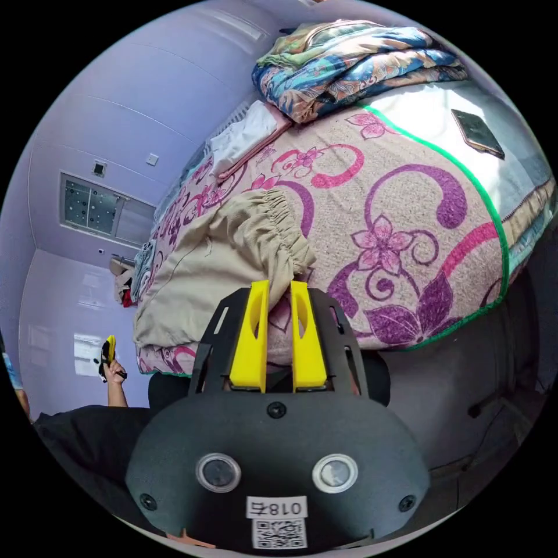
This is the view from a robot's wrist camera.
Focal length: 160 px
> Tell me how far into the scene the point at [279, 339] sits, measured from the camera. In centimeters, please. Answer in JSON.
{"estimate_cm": 23.0}
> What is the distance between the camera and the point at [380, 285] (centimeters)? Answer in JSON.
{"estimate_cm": 16.9}
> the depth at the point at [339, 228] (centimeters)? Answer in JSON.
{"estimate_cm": 20.4}
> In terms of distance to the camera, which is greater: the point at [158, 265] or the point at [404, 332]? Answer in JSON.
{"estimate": "point at [158, 265]"}
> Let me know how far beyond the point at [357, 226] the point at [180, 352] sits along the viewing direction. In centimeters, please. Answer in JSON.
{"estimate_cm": 23.2}
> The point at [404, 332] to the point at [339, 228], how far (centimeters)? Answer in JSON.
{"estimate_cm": 15.5}
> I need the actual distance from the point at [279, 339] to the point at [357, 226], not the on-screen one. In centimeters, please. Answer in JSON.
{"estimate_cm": 18.7}
